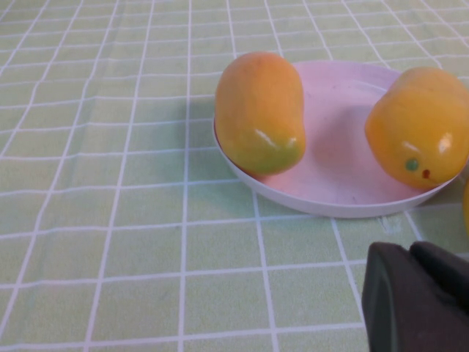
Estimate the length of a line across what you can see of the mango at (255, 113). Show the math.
Physical size ≈ 6.1 cm
Edge pixels: (214, 115), (302, 112)
Size in pixels = √((302 − 214)² + (115 − 112)²) = 88 px
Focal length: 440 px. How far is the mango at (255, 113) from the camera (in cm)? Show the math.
Distance = focal length × physical size ÷ size in pixels = 440 × 6.1 ÷ 88 = 30.5 cm
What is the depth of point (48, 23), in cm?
54.8
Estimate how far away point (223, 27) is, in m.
0.520
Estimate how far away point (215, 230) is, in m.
0.287
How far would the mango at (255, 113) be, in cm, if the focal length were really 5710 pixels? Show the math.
Distance = focal length × physical size ÷ size in pixels = 5710 × 6.1 ÷ 88 = 395.8 cm
